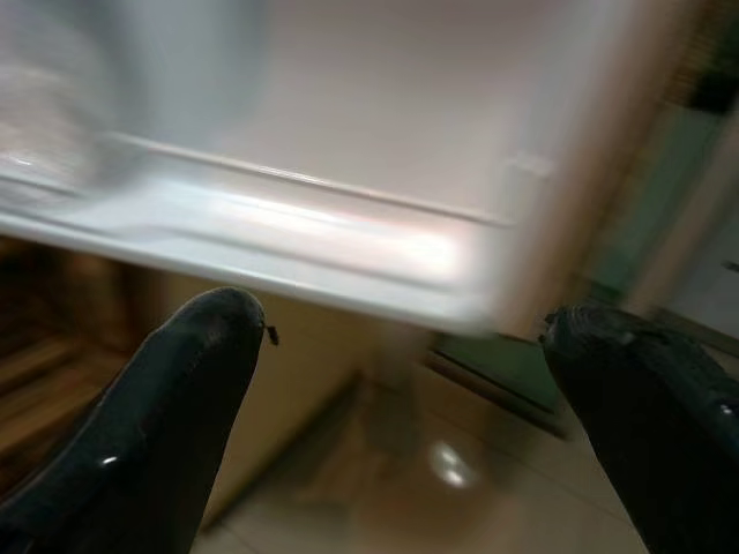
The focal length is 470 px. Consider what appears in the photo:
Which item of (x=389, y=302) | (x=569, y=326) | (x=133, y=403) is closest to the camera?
(x=133, y=403)

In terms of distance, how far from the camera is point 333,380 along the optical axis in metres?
0.94

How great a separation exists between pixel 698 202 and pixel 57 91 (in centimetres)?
96.5

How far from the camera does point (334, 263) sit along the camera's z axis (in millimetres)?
271

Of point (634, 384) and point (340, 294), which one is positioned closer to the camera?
point (634, 384)

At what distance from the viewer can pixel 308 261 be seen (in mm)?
271

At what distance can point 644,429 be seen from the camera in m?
0.07

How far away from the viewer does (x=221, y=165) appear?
0.28 metres

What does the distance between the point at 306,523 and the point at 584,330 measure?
2.906ft

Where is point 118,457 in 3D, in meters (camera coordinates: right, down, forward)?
(-0.030, 0.022, 0.055)

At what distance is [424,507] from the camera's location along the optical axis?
0.88 meters

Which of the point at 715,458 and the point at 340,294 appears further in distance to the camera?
the point at 340,294

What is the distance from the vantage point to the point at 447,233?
0.928 feet

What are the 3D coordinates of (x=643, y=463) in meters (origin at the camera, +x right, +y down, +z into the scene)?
(0.042, 0.030, 0.072)

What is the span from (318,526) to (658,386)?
896 mm

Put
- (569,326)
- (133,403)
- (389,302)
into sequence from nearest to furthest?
(133,403) < (569,326) < (389,302)

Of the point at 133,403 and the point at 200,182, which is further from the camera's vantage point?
the point at 200,182

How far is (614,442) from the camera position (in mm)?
79

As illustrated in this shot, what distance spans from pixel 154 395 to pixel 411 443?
973 millimetres

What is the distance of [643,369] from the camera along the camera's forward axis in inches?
2.80

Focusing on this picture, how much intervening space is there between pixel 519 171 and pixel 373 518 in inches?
31.06

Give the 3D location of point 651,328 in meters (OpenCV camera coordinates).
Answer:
(0.046, 0.009, 0.077)
